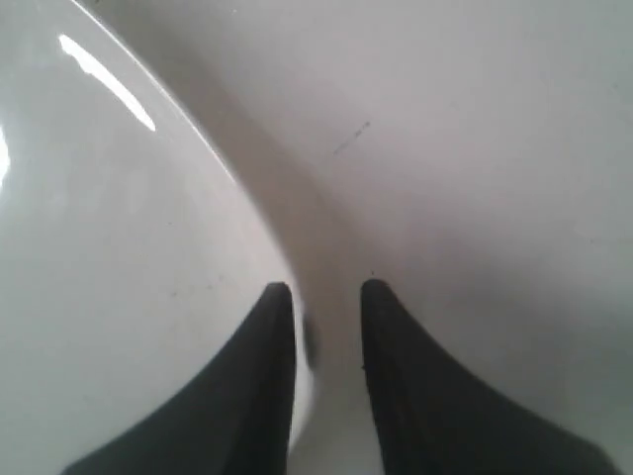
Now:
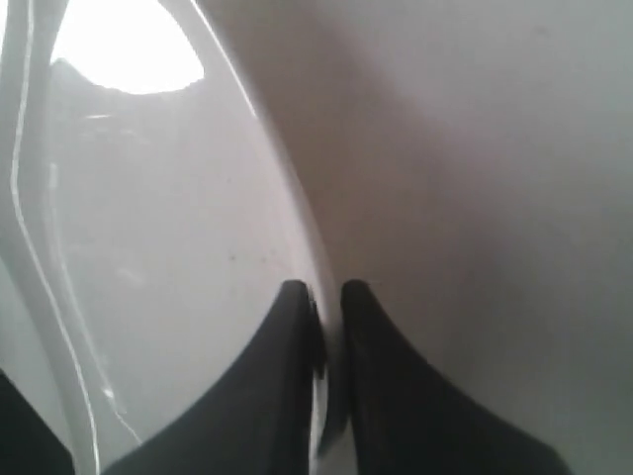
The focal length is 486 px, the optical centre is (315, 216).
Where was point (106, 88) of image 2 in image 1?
out of view
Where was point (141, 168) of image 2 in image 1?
out of view
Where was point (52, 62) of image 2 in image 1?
out of view
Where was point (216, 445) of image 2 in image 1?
on the gripper
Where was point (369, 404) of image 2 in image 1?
on the gripper
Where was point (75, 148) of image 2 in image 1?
out of view
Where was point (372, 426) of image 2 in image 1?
on the gripper
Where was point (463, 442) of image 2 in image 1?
on the gripper
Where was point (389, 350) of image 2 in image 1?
on the gripper
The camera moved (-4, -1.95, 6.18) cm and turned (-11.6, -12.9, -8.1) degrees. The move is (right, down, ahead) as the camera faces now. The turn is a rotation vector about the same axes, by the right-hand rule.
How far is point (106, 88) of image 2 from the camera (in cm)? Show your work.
Match in image 1: out of view, so can't triangulate
Estimated depth: about 20.6 cm
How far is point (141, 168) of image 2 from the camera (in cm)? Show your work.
Match in image 1: out of view, so can't triangulate
Estimated depth: about 19.9 cm
